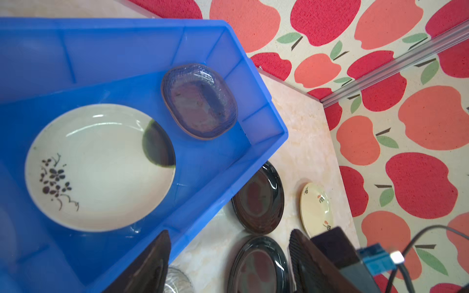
- Mirror this picture across its vertical midline: is the cream plate at column 316, row 207 now left or right of centre?
= left
- With x growing to the right, is centre_x minus the dark blotch's x greater than zero?
= yes
